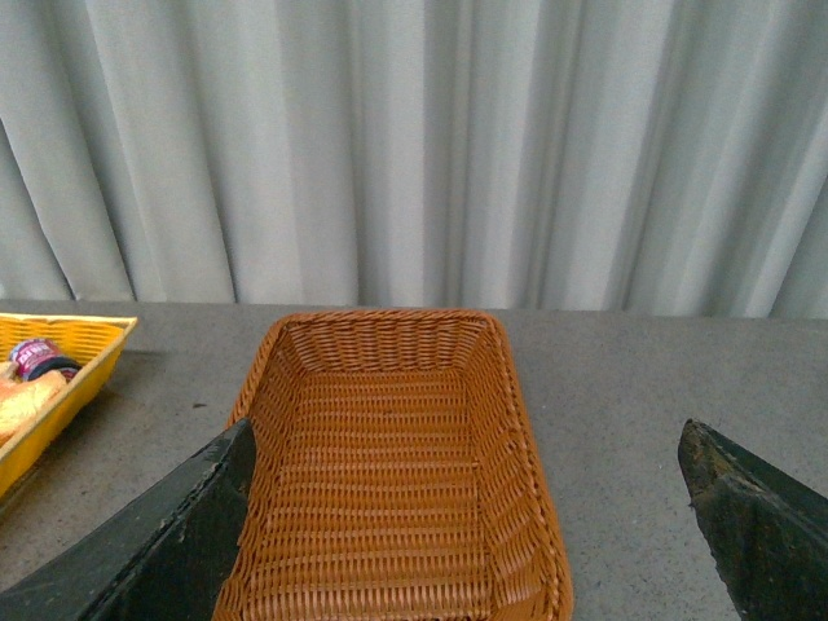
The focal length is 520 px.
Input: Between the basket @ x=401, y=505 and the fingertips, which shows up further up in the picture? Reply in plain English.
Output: In the picture, the fingertips appear further up.
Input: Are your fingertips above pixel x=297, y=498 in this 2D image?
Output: Yes.
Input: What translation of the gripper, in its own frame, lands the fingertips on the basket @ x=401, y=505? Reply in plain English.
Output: The basket @ x=401, y=505 is 1.9 centimeters to the left, 26.4 centimeters down and 20.2 centimeters forward.
